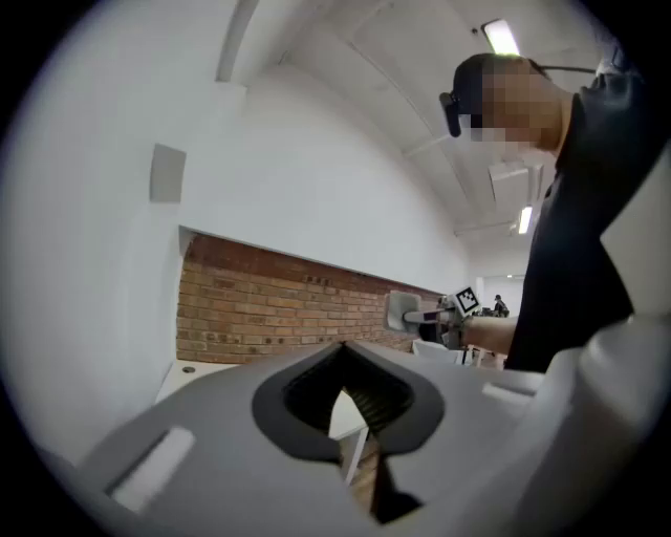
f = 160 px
larger camera distance the point at (350, 294) or the point at (231, 173):
point at (350, 294)
the point at (373, 151) camera distance (metres):
1.3
the point at (462, 282) or the point at (377, 157) in front:
point at (377, 157)
sensor-to-point at (450, 263) distance (metres):
2.4
dist the point at (350, 294) to the point at (373, 151) (metres):
1.4
the point at (365, 140) camera depth (metres):
1.2
